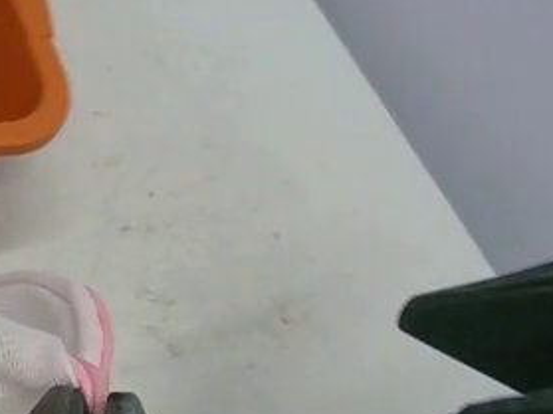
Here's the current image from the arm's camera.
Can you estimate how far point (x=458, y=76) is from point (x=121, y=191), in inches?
Approximately 15.2 inches.

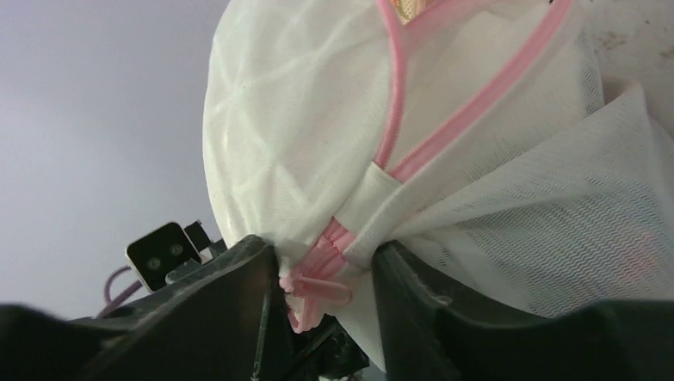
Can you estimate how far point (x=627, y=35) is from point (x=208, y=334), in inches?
Approximately 8.9 inches.

